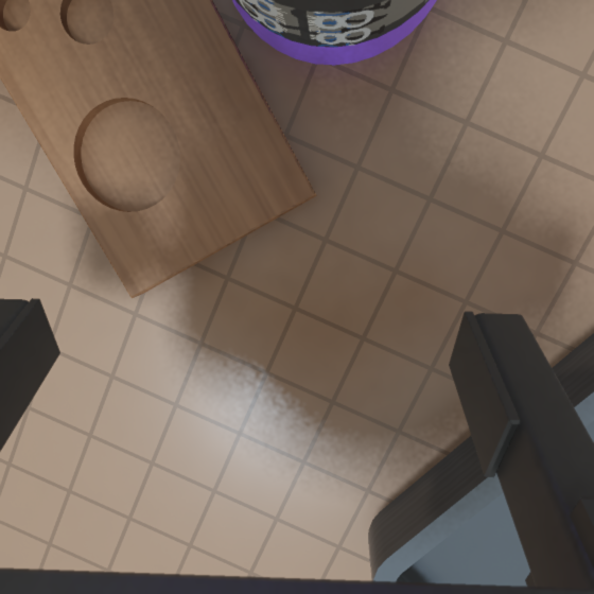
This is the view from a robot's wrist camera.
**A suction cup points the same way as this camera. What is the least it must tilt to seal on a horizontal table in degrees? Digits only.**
11

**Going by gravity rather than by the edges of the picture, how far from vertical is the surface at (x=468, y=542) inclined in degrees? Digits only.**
90

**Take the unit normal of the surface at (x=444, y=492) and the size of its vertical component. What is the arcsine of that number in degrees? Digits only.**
0

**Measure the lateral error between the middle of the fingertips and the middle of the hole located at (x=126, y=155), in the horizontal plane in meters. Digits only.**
0.060

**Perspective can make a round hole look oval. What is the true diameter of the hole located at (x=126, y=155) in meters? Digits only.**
0.032

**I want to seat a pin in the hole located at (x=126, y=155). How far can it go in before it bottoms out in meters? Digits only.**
0.004

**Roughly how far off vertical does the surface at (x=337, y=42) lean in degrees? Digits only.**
1

